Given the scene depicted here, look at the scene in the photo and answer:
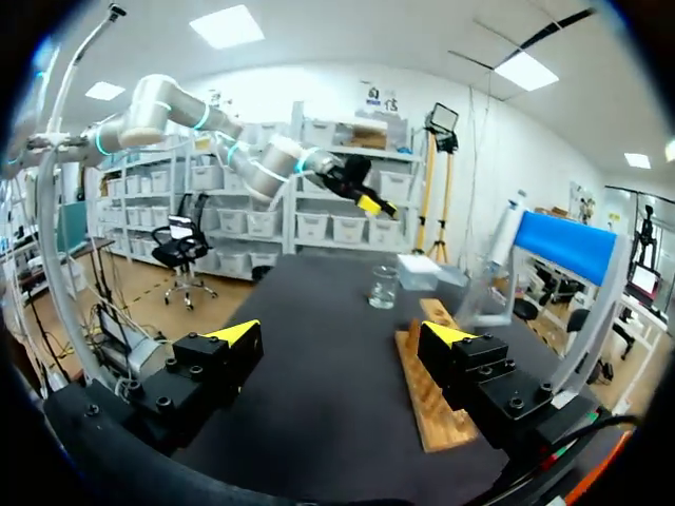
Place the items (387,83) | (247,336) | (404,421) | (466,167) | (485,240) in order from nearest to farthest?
(247,336), (404,421), (387,83), (466,167), (485,240)

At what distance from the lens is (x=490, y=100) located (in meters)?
2.008

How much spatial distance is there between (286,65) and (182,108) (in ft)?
7.983

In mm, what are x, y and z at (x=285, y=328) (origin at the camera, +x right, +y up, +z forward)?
(-106, -155, 391)

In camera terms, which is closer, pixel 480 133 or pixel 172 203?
pixel 172 203

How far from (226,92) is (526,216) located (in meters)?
3.146

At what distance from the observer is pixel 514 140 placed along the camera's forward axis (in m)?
2.123

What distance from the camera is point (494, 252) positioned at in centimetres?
33.7

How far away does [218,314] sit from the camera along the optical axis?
1546mm

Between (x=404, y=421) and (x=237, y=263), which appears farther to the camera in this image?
(x=237, y=263)

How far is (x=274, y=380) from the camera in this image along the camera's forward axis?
26.4 centimetres

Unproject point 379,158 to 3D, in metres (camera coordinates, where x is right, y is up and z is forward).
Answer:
(0.388, 0.908, 2.170)

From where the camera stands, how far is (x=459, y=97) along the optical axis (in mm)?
2030

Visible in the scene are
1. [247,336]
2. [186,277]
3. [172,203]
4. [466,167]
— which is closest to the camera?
[247,336]

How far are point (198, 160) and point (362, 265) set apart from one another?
2.523 meters

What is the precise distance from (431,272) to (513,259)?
0.245 metres

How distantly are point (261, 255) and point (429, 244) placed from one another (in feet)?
6.005

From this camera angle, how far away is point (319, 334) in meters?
0.384

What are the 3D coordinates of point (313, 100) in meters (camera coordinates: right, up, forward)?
(-0.314, 1.632, 2.105)

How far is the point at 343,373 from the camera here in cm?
29.2

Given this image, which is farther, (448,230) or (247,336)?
(448,230)

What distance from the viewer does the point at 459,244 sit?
96.10 inches

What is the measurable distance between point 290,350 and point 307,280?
292 mm
